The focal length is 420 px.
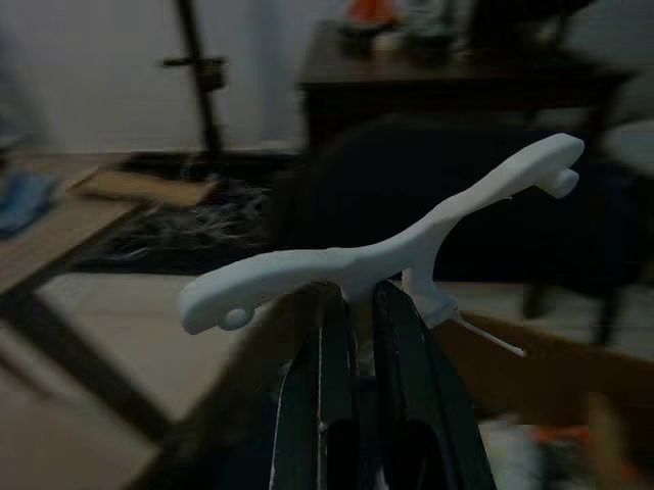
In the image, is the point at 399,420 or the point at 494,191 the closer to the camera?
the point at 399,420

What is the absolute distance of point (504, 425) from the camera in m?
0.504

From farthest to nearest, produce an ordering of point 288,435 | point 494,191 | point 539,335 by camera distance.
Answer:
1. point 539,335
2. point 494,191
3. point 288,435

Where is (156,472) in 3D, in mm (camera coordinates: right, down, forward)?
(-137, 190, 343)

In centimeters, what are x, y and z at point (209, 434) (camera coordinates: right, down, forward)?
(-10.8, 18.3, 39.4)

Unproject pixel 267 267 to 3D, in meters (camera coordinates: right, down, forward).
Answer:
(-0.012, 0.006, 0.090)

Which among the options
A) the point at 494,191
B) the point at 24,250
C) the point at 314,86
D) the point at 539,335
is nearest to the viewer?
the point at 494,191

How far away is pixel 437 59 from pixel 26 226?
37.21 inches

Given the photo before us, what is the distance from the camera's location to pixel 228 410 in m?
0.425

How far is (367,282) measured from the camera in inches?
4.12

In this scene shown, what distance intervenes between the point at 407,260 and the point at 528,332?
0.422 metres

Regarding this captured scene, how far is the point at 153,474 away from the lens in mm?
340

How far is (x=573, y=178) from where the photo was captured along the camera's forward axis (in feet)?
0.382

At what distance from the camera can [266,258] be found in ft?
0.302

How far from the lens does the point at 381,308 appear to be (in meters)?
0.092

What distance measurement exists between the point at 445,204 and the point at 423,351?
0.049 m

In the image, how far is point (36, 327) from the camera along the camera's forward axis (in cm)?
46.8

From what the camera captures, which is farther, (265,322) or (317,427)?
(265,322)

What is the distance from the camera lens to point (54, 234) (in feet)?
1.248

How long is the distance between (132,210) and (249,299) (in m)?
0.369

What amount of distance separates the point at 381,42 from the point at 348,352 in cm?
125.1

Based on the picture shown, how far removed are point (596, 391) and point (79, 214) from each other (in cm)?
57.3

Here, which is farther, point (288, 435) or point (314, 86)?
point (314, 86)
